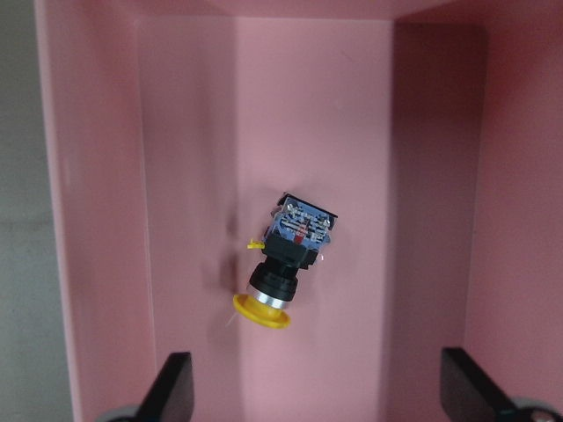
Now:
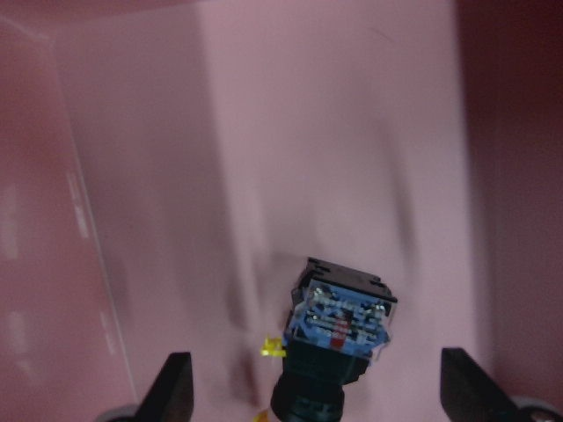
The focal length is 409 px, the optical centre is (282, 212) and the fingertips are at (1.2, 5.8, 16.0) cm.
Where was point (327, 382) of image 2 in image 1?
[289, 266]
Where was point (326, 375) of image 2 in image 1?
[289, 259]
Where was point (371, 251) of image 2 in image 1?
[325, 193]
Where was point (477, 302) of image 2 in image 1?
[387, 237]
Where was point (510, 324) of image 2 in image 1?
[407, 254]
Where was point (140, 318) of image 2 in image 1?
[165, 220]
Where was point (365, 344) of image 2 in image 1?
[315, 241]
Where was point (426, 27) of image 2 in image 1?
[374, 57]
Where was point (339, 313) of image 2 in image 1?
[302, 220]
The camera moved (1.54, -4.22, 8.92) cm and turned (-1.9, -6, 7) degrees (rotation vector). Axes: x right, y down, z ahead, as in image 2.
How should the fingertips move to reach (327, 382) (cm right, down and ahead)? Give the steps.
In image 1: (289, 266)
Lens distortion: small
Corrected for the turn = (289, 266) rotated by (1.9, 6, -7) degrees = (338, 249)
Disparity in y = 249 - 382 = -133 px
Pixels from centre = 249 - 212 = 37 px
Depth = (focal length * move down - pixels from centre * move ahead) / disparity = (409 * (-4.22) - 37 * 8.92) / (-133) = (-1725.98 - 330.04) / (-133) = -2056.02 / (-133) = 15.5 cm
Right of the camera = (x - centre x) * depth / focal length = (327 - 282) * 15.5 / 409 = 1.7 cm
Down from the camera = (y - centre y) * depth / focal length = (382 - 212) * 15.5 / 409 = 6.4 cm
From the fingertips = (right, down, depth) - fingertips = (1.7, 6.4, 15.5) - (1.2, 5.8, 16.0) = (0.5, 0.6, -0.5) cm
Between the fingers? yes
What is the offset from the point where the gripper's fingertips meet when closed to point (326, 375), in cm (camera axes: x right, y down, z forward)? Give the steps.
In image 1: (289, 259)
Lens distortion: small
Corrected for the turn = (289, 259) rotated by (1.9, 6, -7) degrees = (337, 242)
Disparity in y = 242 - 375 = -133 px
Pixels from centre = 242 - 212 = 30 px
Depth = (focal length * move down - pixels from centre * move ahead) / disparity = (409 * (-4.22) - 30 * 8.92) / (-133) = (-1725.98 - 267.6) / (-133) = -1993.58 / (-133) = 15.0 cm
Right of the camera = (x - centre x) * depth / focal length = (326 - 282) * 15.0 / 409 = 1.6 cm
Down from the camera = (y - centre y) * depth / focal length = (375 - 212) * 15.0 / 409 = 6.0 cm
From the fingertips = (right, down, depth) - fingertips = (1.6, 6.0, 15.0) - (1.2, 5.8, 16.0) = (0.4, 0.2, -1.0) cm
Between the fingers? yes
